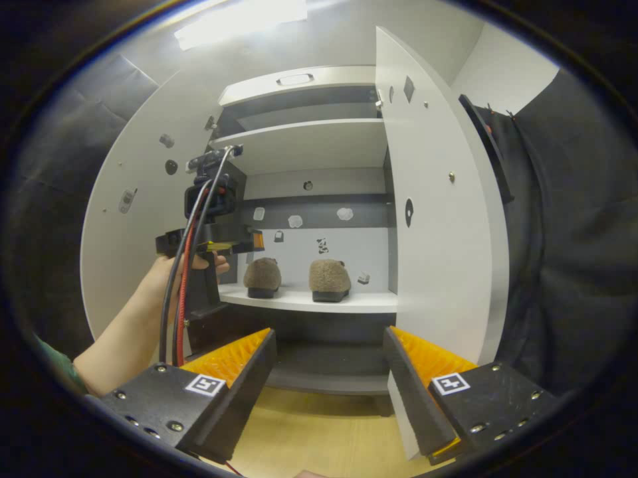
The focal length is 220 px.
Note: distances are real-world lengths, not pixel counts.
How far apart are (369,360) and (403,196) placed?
415 millimetres

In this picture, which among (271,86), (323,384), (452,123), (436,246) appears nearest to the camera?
(452,123)

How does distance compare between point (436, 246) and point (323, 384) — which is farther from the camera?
point (323, 384)

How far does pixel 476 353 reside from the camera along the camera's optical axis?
81mm

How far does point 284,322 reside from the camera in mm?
611

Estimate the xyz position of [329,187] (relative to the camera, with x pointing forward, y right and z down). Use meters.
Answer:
(0.682, 0.033, -0.193)

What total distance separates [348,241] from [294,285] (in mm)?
228

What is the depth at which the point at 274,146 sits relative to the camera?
1.800 feet

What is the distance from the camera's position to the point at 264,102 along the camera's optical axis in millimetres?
513

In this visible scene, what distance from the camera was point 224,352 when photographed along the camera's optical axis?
0.102 meters

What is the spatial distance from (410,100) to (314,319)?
0.633 m

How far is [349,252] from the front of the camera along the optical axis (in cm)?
63.4

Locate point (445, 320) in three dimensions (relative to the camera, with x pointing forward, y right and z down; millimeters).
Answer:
(136, 100, 74)

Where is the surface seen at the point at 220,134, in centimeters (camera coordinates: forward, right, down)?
(52.2, -30.0, -35.9)

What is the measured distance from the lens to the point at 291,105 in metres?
0.540

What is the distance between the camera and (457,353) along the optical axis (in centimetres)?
10.4

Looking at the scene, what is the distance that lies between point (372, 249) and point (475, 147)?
21.15 inches

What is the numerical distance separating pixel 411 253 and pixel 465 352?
18.1cm

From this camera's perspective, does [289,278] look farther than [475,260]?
Yes

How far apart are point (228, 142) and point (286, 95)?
0.232 meters

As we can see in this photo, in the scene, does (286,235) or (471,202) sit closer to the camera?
(471,202)

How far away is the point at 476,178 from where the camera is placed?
9.9 cm

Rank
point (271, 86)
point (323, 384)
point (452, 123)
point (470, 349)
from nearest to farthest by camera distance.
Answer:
point (470, 349) → point (452, 123) → point (323, 384) → point (271, 86)
